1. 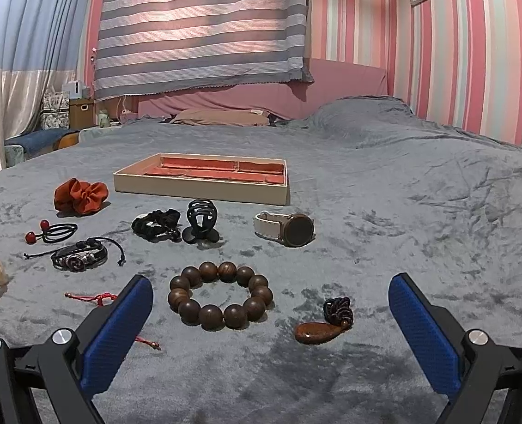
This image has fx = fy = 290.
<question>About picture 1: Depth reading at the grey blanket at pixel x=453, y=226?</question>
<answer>Approx. 385 mm.</answer>
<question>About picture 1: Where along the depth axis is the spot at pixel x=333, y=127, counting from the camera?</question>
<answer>Approx. 1430 mm.</answer>
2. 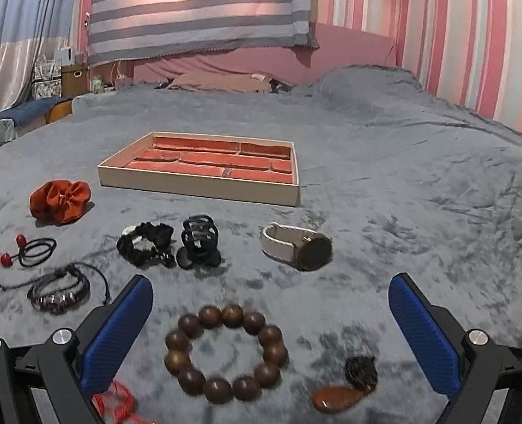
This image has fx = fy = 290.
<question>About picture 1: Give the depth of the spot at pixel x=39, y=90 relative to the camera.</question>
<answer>Approx. 1602 mm.</answer>
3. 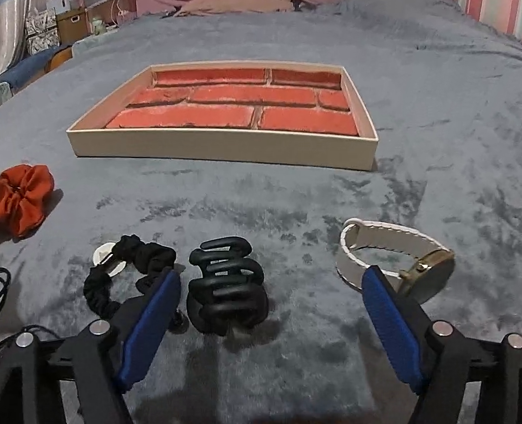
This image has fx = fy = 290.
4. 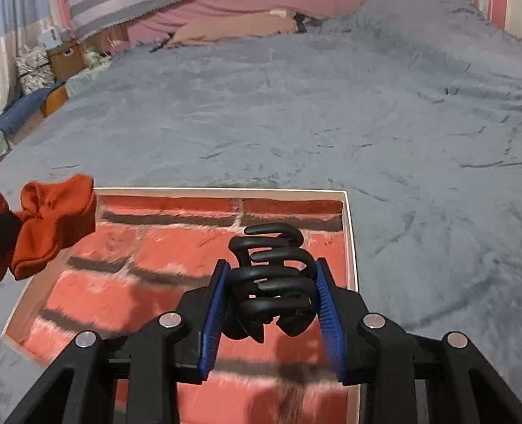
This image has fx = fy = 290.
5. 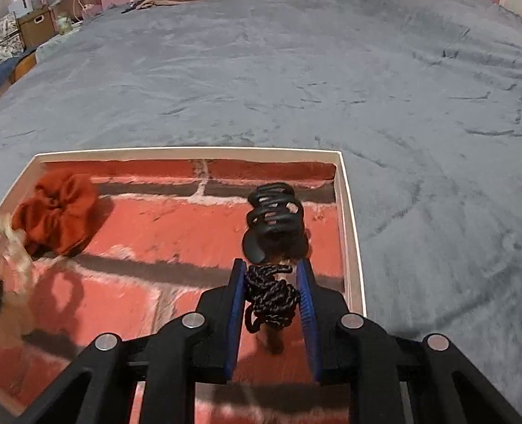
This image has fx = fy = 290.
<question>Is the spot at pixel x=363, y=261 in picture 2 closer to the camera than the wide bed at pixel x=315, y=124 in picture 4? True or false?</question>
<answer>True.</answer>
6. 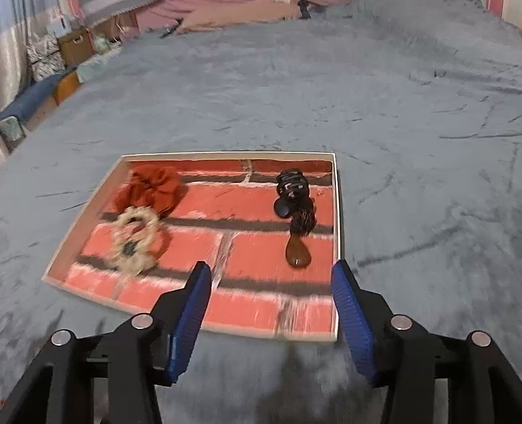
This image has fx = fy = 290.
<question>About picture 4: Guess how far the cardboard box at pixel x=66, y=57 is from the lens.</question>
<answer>Approx. 1472 mm.</answer>
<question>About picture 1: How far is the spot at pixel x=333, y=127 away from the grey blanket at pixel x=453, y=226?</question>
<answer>Approx. 1149 mm.</answer>
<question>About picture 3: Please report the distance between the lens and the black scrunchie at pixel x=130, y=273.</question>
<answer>Approx. 173 mm.</answer>
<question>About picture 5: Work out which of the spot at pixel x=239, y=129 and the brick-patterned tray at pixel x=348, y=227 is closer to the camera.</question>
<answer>The brick-patterned tray at pixel x=348, y=227.</answer>
